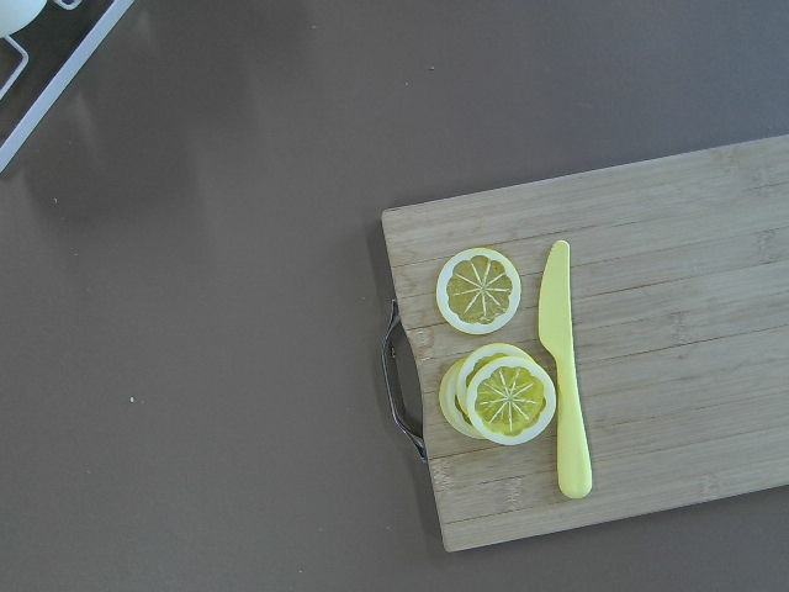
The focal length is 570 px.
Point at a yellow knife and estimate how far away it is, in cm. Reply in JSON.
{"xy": [573, 468], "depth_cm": 38.2}
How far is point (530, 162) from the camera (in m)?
0.413
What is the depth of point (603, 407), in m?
0.391
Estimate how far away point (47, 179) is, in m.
0.410
